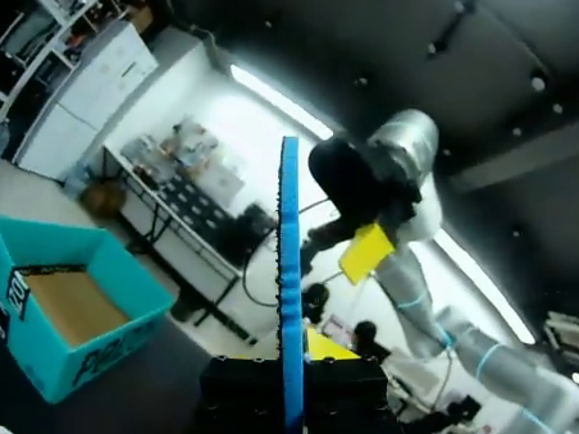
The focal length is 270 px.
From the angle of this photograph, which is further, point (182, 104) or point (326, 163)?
point (182, 104)

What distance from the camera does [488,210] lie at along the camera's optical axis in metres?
2.822

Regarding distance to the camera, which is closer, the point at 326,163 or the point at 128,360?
the point at 326,163

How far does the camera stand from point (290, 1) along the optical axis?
92.68 inches

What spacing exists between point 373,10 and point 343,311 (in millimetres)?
3272

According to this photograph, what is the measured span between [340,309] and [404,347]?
1076 mm

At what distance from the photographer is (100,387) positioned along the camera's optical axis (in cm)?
34.2

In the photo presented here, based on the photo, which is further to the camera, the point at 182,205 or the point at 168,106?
the point at 168,106

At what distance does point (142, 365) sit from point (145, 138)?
10.885ft

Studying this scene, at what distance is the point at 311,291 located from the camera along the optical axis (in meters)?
2.968

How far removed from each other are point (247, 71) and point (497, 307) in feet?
15.154

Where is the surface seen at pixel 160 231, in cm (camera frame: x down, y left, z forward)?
(16.2, 160.8, 311.0)

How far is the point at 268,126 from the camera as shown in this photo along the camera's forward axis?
337.1 cm

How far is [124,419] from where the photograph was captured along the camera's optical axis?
31.8 centimetres

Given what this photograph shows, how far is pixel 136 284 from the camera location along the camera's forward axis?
0.617 meters

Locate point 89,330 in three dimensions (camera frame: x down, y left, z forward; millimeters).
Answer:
(246, 449, 440)

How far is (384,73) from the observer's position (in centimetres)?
251.6
